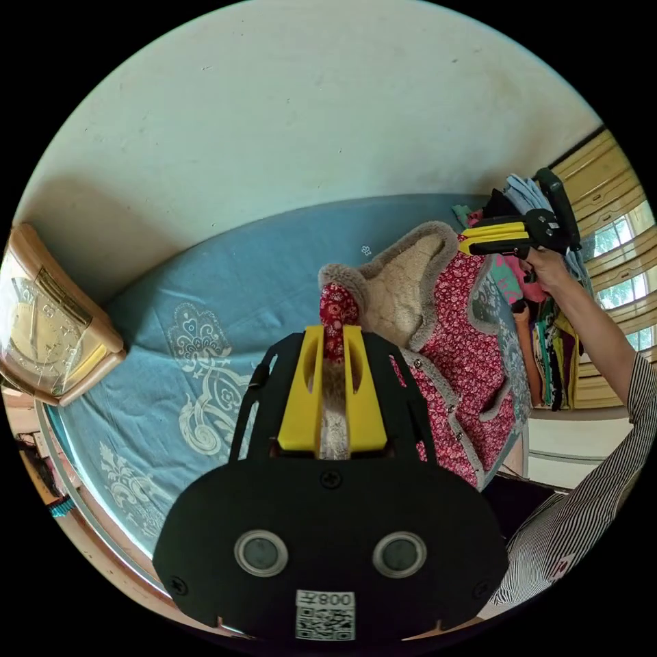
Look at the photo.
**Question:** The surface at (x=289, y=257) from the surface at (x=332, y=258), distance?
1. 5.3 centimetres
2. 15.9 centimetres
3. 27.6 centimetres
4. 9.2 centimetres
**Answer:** 4

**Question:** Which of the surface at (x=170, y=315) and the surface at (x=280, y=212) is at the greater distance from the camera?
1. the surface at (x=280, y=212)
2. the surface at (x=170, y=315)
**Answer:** 1

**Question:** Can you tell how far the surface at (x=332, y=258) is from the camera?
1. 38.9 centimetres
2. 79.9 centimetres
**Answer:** 1

